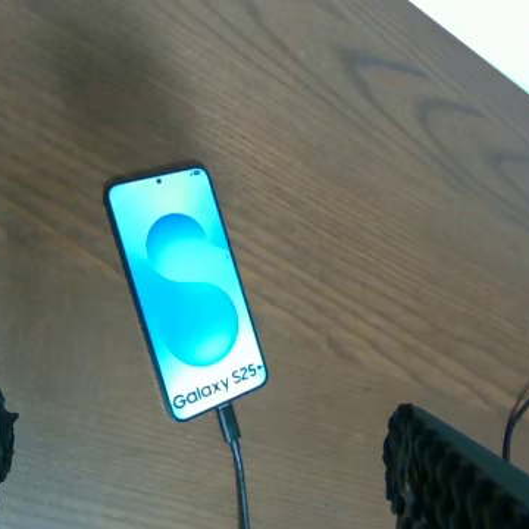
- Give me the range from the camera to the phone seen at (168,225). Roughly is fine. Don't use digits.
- twelve inches
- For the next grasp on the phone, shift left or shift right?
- left
